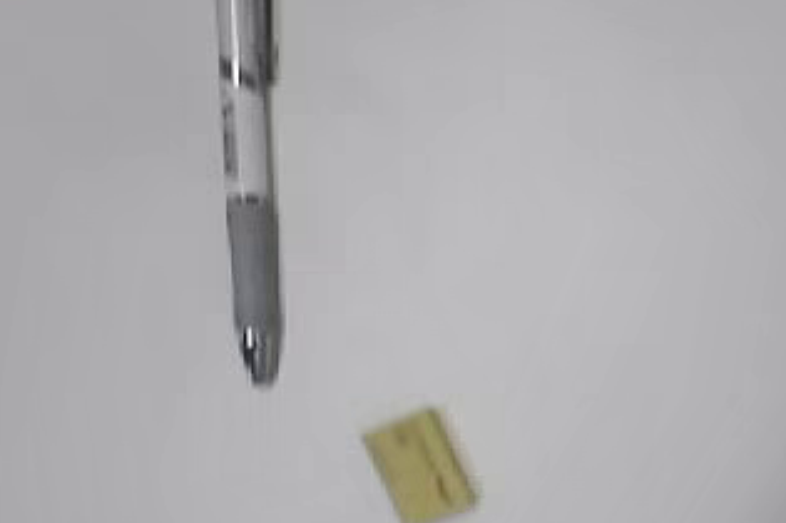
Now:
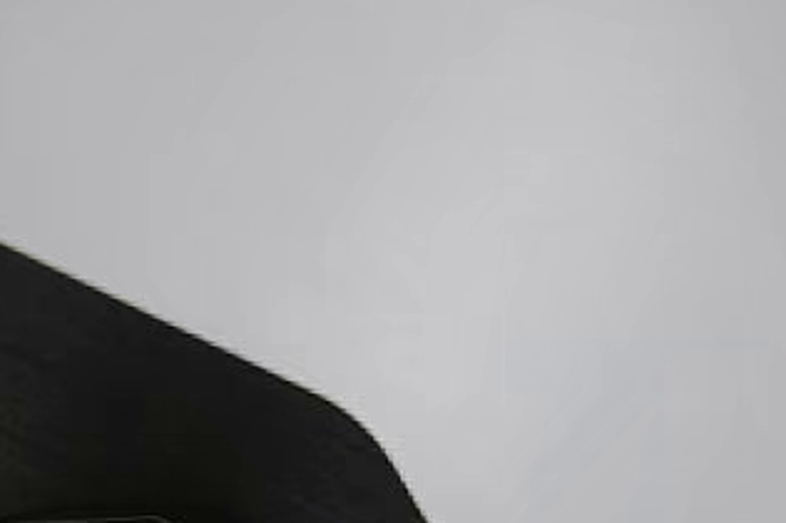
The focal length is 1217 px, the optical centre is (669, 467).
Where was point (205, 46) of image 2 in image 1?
out of view
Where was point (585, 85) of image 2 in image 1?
out of view
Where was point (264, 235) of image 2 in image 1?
out of view
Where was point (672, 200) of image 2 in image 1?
out of view
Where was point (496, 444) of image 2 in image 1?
out of view
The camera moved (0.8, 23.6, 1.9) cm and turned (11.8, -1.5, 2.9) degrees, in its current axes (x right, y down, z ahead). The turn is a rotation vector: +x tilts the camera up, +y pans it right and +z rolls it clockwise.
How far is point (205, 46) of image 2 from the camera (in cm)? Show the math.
In image 1: out of view, so can't triangulate
Depth by eye ≈ 32.9 cm
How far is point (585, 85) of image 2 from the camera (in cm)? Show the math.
In image 1: out of view, so can't triangulate
Depth by eye ≈ 32.7 cm
